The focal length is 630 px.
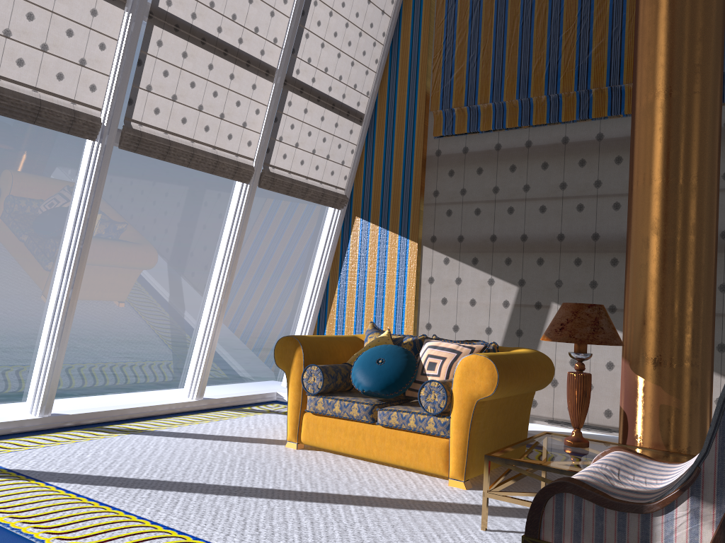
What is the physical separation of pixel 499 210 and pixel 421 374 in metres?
2.39

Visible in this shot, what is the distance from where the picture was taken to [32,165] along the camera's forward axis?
957 inches

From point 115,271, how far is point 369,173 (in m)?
22.5

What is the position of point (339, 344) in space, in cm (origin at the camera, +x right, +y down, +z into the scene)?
(-29, 53, 496)

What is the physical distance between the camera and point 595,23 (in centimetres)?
557

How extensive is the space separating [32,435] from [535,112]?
4.99 metres

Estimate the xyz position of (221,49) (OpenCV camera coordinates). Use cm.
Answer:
(-128, -189, 520)

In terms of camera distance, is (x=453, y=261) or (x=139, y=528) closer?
(x=139, y=528)

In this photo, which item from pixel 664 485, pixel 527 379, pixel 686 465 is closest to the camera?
pixel 664 485

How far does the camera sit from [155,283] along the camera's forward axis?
90.9ft

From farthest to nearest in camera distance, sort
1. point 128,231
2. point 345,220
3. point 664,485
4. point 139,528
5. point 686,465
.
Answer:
point 128,231 → point 345,220 → point 139,528 → point 686,465 → point 664,485

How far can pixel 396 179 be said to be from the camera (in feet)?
22.2

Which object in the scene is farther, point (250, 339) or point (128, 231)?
point (250, 339)

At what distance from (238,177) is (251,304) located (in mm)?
25589

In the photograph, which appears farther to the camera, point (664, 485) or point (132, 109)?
point (132, 109)

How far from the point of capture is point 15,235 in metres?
23.8

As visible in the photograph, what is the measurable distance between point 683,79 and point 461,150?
2.92 meters

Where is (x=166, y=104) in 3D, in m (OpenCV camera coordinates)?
(-1.65, -1.37, 4.93)

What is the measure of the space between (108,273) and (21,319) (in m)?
3.74

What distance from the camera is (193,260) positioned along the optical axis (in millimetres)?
28754

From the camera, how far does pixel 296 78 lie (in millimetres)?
5967

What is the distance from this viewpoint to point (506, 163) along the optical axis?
610cm

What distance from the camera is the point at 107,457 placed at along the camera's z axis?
402 cm
